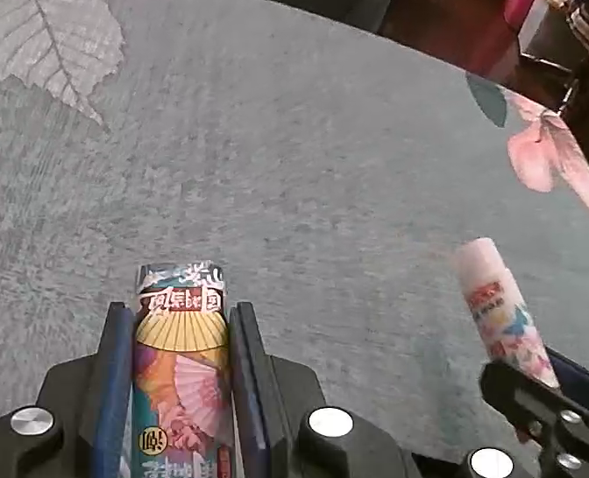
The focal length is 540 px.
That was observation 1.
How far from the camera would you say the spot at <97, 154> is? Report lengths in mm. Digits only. 234
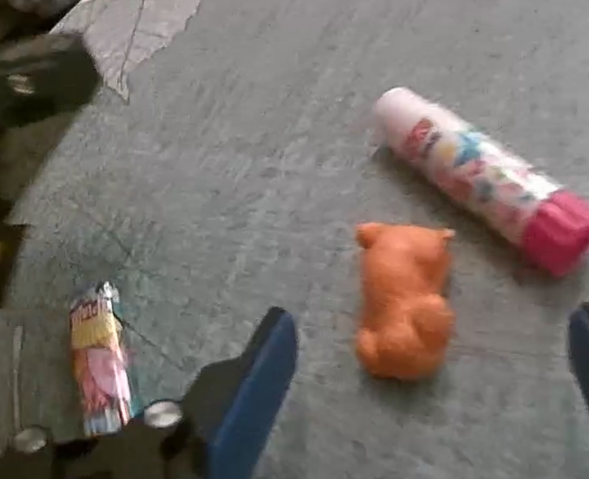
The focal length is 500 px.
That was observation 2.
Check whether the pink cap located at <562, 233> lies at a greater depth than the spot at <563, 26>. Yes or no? No.
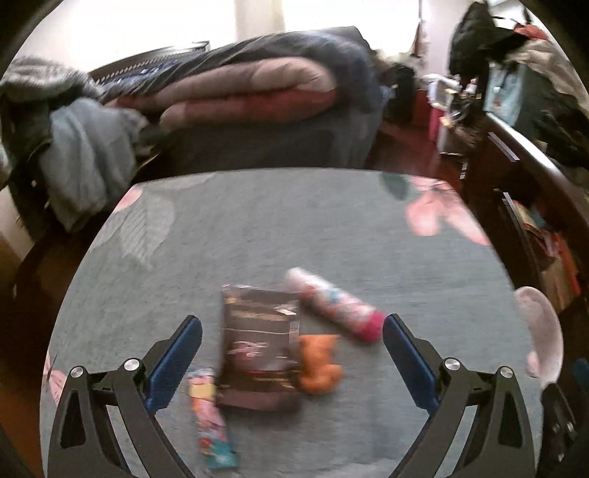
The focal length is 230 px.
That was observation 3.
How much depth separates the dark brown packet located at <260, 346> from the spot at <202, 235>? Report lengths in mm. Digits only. 103
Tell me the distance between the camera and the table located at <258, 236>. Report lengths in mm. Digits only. 234
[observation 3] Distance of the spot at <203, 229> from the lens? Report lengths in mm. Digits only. 244
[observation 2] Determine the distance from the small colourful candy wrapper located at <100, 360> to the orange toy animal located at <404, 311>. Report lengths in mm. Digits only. 98
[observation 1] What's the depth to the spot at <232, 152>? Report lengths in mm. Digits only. 271
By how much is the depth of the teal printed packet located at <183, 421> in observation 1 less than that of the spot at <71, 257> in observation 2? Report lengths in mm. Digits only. 90
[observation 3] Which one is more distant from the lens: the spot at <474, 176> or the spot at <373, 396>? spot at <474, 176>
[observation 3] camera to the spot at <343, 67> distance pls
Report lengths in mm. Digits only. 341
